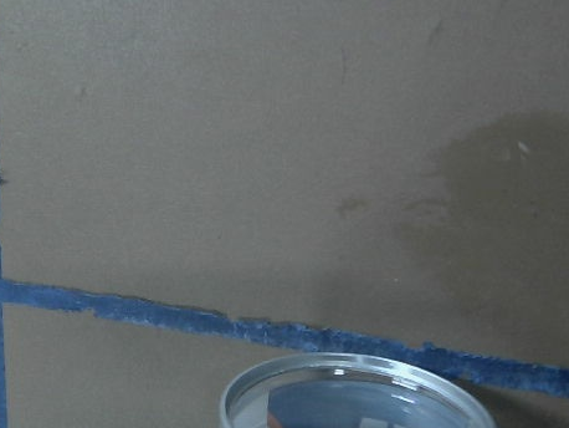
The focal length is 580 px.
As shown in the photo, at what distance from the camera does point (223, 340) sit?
213 mm

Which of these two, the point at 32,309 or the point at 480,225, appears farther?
the point at 32,309

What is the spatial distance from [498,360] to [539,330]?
0.65 inches

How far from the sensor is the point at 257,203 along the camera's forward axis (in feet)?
0.66

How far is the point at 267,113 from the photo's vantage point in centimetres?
19.6

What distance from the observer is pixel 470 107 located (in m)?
0.18

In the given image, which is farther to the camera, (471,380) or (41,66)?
(41,66)

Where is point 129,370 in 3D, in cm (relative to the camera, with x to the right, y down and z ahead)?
(-6.0, 6.1, 22.6)

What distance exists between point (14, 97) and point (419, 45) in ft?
0.49

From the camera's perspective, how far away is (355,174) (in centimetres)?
19.1

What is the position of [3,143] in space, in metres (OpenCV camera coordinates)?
(-0.107, -0.027, 0.225)

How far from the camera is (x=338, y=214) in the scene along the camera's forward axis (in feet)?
0.64

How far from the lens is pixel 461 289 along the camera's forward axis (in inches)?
7.38

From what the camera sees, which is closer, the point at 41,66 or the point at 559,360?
the point at 559,360

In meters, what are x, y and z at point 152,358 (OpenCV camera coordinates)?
(-0.051, 0.056, 0.223)

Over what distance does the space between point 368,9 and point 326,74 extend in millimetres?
24

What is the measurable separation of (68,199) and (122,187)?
0.02m

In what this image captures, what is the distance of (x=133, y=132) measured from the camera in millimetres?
210

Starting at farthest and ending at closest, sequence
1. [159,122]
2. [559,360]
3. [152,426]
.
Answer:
[152,426]
[159,122]
[559,360]

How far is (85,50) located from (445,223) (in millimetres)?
140

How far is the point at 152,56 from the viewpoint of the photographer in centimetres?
20.3

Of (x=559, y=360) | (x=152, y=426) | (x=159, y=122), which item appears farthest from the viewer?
(x=152, y=426)

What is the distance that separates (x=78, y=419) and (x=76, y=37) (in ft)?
0.49
